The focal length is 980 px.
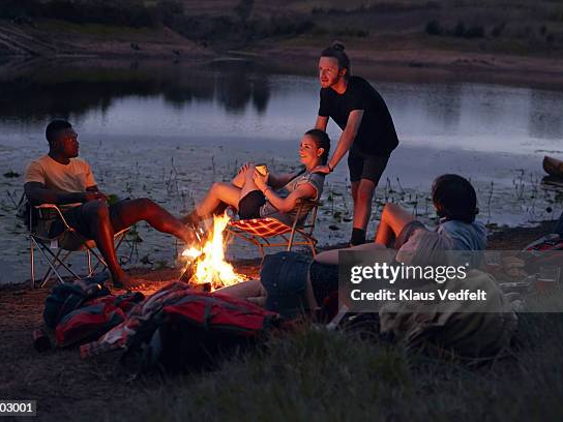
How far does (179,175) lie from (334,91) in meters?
5.37

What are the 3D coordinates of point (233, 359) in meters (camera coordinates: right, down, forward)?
(-0.21, 0.63, 4.17)

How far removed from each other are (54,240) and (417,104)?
67.5 ft

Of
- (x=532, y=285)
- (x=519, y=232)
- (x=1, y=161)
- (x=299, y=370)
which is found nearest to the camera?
(x=299, y=370)

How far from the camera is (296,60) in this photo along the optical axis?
52.5 metres

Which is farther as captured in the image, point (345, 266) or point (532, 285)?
point (532, 285)

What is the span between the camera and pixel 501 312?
420 cm

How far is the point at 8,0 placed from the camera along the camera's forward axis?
142 ft

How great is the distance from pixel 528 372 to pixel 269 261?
171 centimetres

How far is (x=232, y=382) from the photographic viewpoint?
377 centimetres

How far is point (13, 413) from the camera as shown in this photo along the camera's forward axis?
395 cm

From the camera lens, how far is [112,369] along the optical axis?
452cm

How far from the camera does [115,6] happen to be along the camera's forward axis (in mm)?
48625

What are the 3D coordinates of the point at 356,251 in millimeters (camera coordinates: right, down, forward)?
(378, 206, 4930)

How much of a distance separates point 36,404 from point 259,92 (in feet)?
79.7

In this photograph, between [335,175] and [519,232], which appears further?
[335,175]

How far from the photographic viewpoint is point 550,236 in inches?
268

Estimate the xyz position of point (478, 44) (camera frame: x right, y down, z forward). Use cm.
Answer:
(984, -829, 4881)

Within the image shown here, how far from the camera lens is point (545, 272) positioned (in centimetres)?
609

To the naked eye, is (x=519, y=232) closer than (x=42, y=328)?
No

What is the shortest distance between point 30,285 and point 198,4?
71029mm

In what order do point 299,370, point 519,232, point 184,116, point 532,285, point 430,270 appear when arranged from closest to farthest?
point 299,370 < point 430,270 < point 532,285 < point 519,232 < point 184,116

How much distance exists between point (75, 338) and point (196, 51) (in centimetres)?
4571
